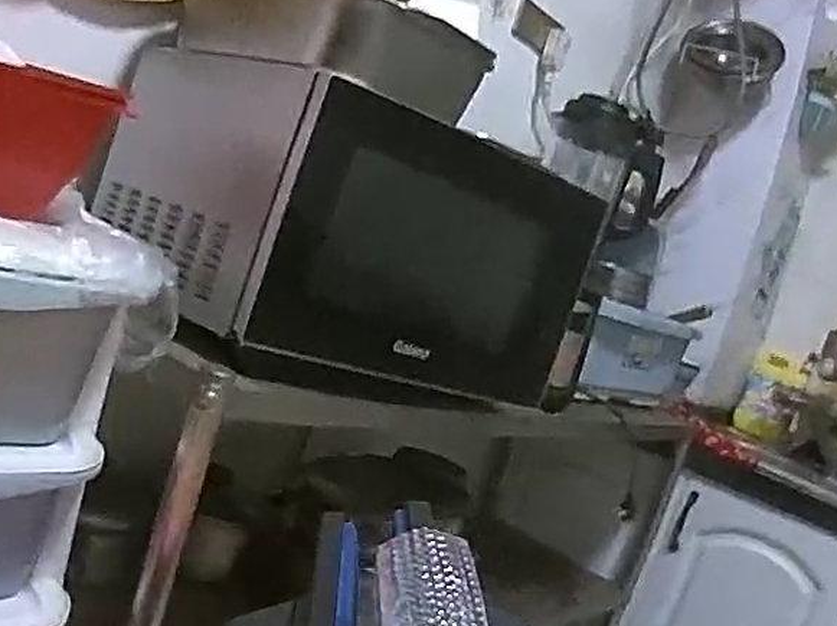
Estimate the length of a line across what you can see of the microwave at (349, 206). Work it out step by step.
True size ≈ 27.9 cm
Endpoints: (291, 377), (387, 96)
Apparent size = √((387 − 291)² + (377 − 96)²) = 297 px
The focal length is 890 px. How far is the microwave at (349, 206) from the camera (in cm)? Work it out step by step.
Distance from the camera = focal length × true size / apparent size = 890 × 27.9 / 297 = 83.6 cm
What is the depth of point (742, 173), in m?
1.902
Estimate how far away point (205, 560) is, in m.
1.118
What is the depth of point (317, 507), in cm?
111.8
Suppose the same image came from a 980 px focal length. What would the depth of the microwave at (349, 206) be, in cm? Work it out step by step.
Distance from the camera = focal length × true size / apparent size = 980 × 27.9 / 297 = 92.1 cm
